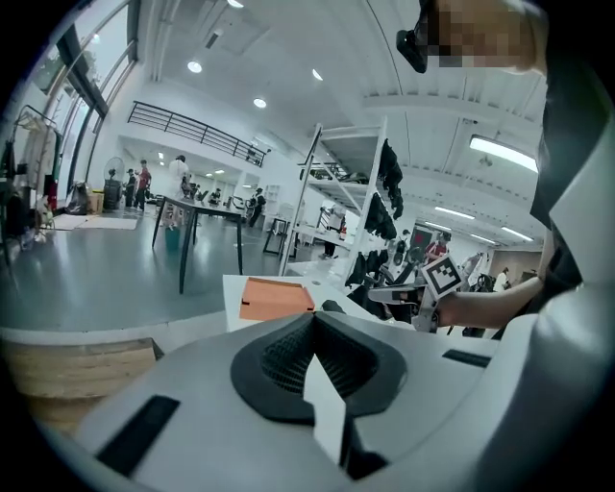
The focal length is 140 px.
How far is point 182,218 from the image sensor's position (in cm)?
273.3

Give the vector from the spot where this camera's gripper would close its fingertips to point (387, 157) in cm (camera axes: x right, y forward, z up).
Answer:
(54.5, 73.3, 65.1)

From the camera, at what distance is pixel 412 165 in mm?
2547

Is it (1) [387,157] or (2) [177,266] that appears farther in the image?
(2) [177,266]

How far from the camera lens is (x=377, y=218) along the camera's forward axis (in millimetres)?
878

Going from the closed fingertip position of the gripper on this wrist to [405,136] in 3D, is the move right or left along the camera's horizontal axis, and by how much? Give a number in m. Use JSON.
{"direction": "right", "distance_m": 1.588}

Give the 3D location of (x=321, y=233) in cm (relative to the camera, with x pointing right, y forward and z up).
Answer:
(10.9, 114.9, 8.2)

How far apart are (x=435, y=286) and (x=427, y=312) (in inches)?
2.02

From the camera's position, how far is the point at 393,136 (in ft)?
6.257

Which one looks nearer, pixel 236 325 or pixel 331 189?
pixel 236 325

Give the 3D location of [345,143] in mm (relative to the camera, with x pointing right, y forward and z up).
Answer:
(333, 1115, 882)

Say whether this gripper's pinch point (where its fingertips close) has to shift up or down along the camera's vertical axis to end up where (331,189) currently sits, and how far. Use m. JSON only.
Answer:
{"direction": "up", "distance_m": 0.554}

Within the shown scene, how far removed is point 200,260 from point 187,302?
2.900 ft

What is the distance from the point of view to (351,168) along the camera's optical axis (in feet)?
5.272

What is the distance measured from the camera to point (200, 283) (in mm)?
1206

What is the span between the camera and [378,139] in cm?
83.6

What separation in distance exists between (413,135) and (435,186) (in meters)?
1.969

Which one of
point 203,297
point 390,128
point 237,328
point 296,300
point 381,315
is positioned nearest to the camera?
point 237,328

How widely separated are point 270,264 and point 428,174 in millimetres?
3717

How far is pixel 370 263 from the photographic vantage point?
1258 millimetres

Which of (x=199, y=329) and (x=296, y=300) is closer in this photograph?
(x=296, y=300)

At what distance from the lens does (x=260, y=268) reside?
2040 mm

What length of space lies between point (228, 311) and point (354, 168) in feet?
5.963

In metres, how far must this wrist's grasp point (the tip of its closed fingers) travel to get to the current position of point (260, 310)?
0.403

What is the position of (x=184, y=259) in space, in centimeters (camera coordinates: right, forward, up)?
(-100.2, 96.3, -13.6)

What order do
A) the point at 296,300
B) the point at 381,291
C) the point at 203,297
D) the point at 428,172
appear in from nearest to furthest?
the point at 381,291, the point at 296,300, the point at 203,297, the point at 428,172

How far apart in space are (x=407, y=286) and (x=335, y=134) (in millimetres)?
1300
